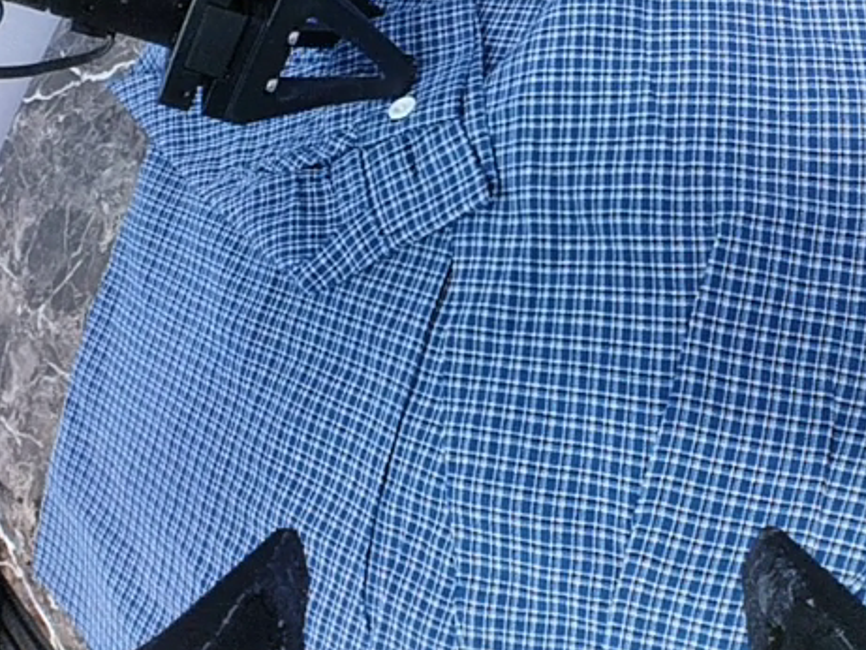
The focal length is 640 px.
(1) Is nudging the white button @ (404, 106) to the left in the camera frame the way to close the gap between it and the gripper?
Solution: No
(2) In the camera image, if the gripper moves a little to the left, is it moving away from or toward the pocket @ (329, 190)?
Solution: Toward
